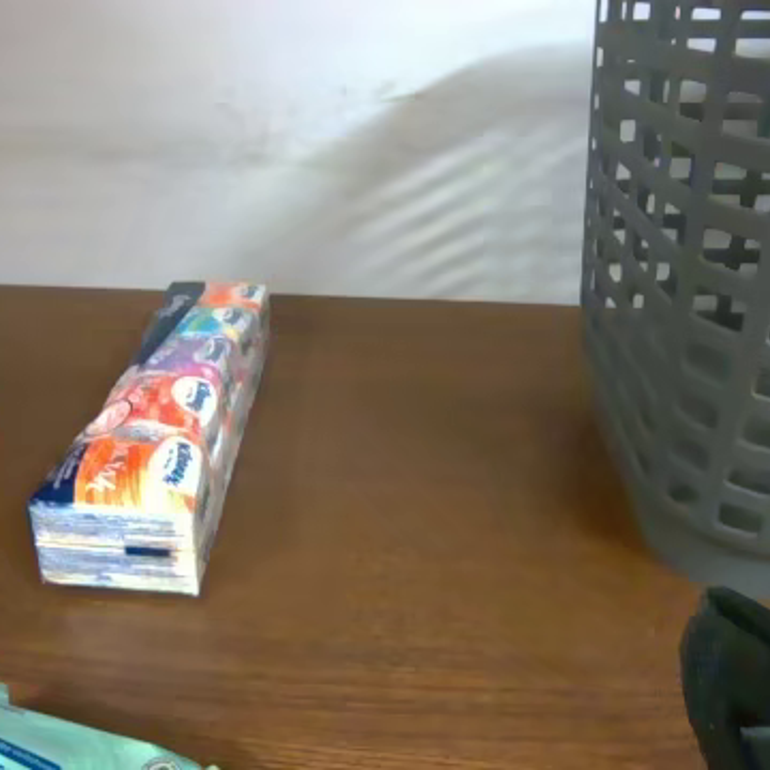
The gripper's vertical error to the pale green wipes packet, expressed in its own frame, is 13.5 centimeters down.
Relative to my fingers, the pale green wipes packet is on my left.
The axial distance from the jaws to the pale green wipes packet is 8.4 centimeters.
